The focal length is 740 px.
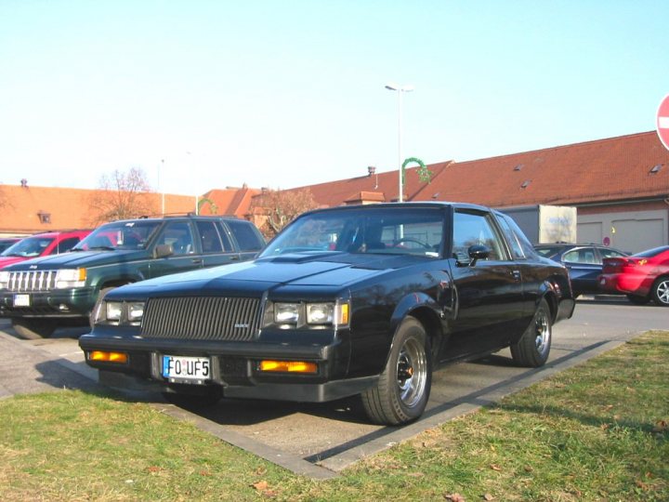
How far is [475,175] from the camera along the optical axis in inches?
2237

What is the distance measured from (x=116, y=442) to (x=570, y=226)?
84.0ft

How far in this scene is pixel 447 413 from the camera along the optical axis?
17.6ft

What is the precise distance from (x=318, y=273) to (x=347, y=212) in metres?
1.62

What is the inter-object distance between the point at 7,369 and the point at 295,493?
17.7 ft

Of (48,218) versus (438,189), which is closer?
(438,189)

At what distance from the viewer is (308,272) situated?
5.25m

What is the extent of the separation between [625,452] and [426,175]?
3101 centimetres

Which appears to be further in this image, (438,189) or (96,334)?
(438,189)

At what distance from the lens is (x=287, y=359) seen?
15.0 feet

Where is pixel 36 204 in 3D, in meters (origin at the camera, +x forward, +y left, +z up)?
(77.31, 30.91, 4.87)

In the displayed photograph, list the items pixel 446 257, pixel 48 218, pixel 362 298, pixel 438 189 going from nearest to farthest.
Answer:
pixel 362 298 < pixel 446 257 < pixel 438 189 < pixel 48 218

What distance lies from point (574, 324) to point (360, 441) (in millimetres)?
8671

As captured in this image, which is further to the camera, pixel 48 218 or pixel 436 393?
pixel 48 218

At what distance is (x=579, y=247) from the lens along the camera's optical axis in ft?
64.3

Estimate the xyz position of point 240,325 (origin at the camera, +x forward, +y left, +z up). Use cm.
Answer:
(484, 61, -49)

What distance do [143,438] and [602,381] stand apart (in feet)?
12.9

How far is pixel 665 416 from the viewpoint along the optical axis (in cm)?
513

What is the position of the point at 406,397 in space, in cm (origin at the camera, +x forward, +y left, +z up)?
(534, -52, -105)

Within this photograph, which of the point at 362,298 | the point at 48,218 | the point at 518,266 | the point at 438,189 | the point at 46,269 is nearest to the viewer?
the point at 362,298

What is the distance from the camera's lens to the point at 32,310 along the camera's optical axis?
33.8 ft

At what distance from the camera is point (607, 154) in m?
47.9

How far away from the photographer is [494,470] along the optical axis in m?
4.05
